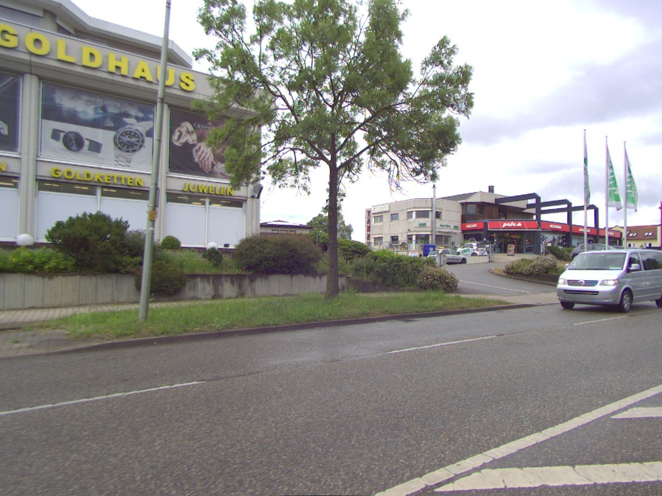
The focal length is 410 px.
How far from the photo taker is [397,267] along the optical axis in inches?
789

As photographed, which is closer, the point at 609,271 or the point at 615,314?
the point at 615,314

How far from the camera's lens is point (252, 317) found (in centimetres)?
949

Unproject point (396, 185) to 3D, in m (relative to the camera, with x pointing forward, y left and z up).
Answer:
(13.69, -2.18, 2.02)

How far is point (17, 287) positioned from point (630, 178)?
108ft

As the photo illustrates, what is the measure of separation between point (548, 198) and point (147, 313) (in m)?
56.3

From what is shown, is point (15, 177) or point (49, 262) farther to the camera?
point (15, 177)

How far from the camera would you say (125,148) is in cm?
1960

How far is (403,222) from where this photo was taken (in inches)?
2018

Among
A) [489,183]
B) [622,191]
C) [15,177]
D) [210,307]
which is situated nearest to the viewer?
[210,307]

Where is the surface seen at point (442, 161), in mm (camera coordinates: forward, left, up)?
(12299, -3343, 2503)

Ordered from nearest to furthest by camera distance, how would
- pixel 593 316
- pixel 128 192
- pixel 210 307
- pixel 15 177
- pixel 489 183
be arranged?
pixel 210 307 → pixel 593 316 → pixel 15 177 → pixel 128 192 → pixel 489 183

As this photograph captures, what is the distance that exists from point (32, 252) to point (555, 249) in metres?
46.3

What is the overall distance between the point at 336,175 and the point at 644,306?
1083 centimetres

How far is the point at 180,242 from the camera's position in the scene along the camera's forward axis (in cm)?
2107

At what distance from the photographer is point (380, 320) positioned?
10.7 meters

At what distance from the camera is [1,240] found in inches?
665

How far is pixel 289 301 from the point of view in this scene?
11207mm

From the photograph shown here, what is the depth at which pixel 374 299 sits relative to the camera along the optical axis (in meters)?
12.7

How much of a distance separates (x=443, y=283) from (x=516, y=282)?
5.89 metres

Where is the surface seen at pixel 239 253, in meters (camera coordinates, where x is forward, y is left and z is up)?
(17.56, 3.96, -0.26)

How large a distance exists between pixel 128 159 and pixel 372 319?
50.1 feet

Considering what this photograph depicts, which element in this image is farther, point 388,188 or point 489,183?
point 489,183
